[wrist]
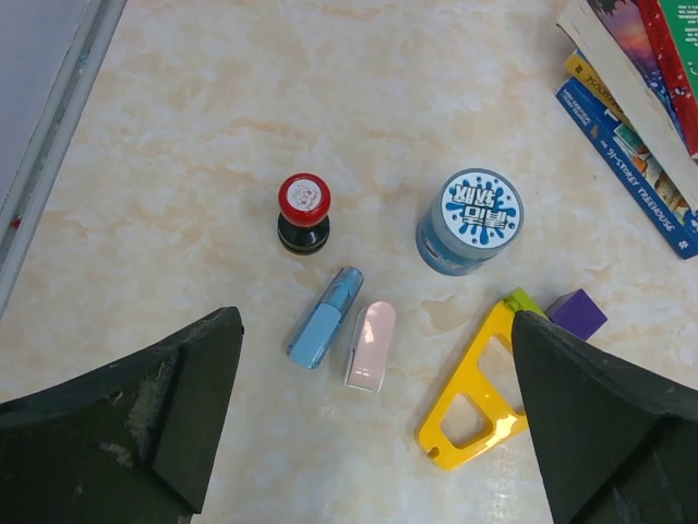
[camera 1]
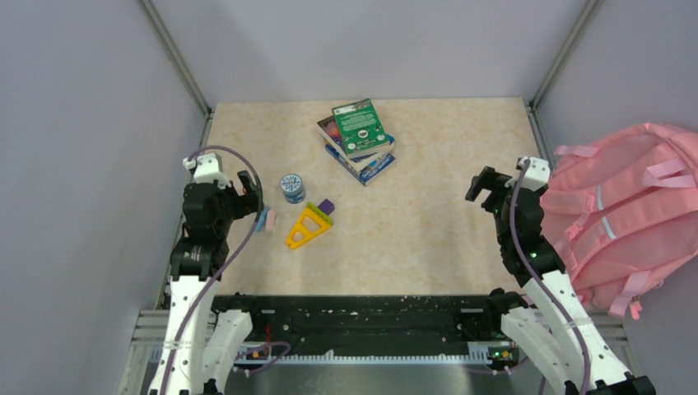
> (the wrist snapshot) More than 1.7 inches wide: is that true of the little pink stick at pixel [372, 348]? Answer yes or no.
No
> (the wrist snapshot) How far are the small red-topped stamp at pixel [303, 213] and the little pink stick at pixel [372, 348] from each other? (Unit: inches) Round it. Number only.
4
